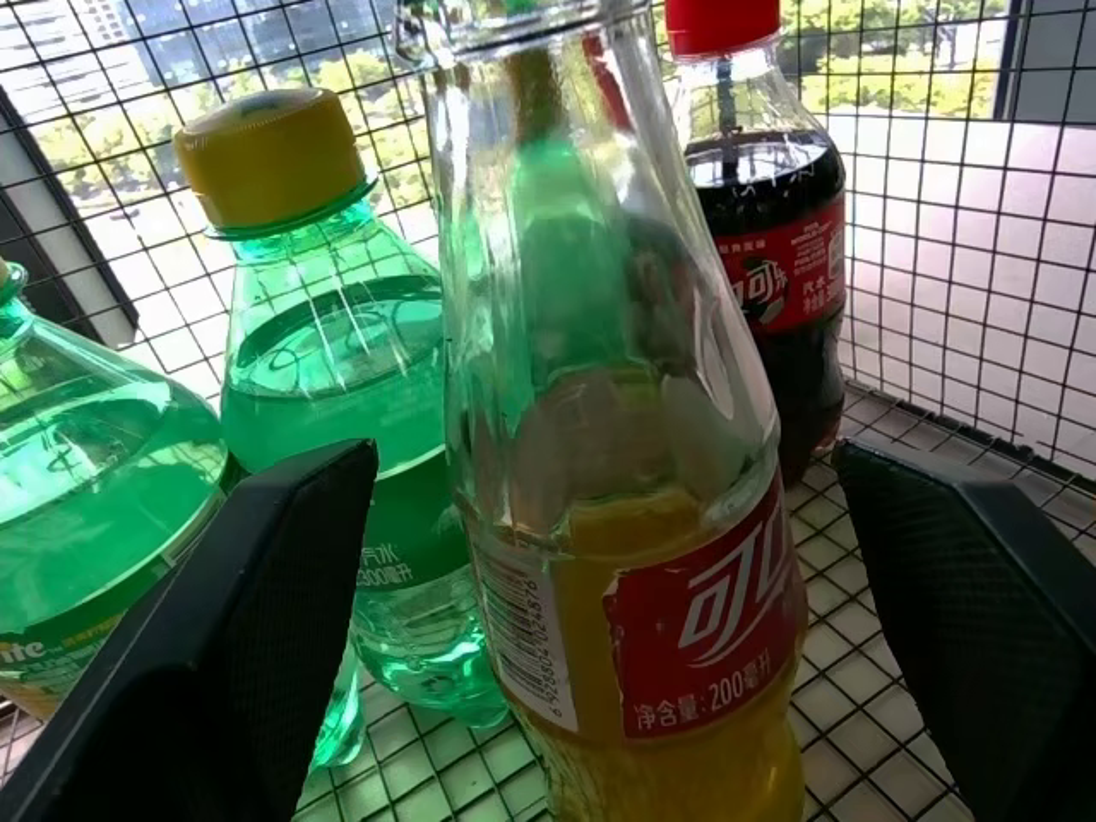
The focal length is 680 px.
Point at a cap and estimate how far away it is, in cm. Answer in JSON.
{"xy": [268, 158], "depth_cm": 10.9}
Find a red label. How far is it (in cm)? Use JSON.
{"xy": [706, 620], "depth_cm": 9.1}
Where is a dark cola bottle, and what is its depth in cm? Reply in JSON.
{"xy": [790, 303], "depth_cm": 21.1}
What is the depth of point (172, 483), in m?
0.12
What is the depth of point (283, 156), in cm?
10.9
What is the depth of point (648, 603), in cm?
8.8
